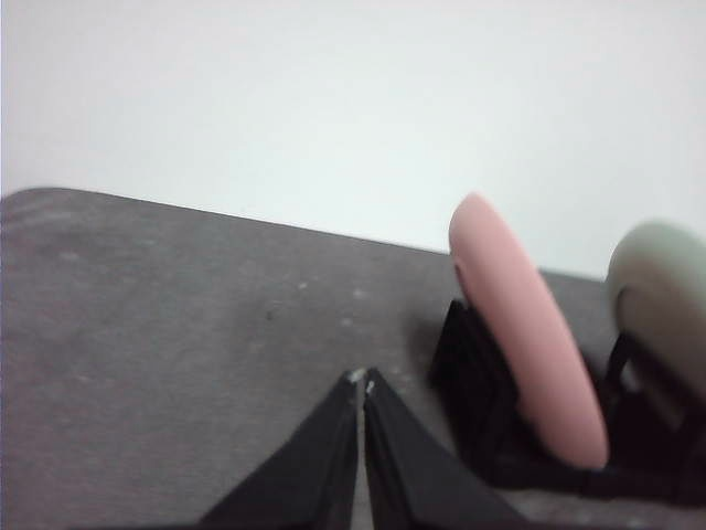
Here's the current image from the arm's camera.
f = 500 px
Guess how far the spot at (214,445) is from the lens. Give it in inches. Somewhere near 12.4 inches.
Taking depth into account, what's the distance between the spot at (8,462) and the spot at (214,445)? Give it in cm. 10.9 centimetres or so.
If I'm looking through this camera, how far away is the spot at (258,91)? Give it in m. It's 0.662 metres away.
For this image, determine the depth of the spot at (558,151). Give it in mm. Close to 719 millimetres.
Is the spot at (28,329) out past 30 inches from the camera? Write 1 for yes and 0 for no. 0
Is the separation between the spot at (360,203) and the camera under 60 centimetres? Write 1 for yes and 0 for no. 0
